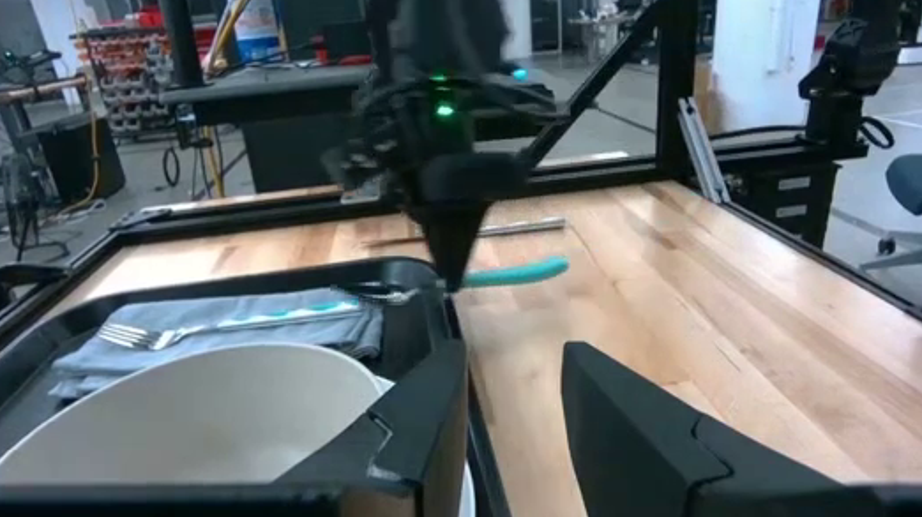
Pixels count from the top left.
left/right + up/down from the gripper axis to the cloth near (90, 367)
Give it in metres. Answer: The gripper should go 0.292 metres left and 0.163 metres down.
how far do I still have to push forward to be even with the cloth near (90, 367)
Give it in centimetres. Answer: About 27.9 centimetres, forward only.
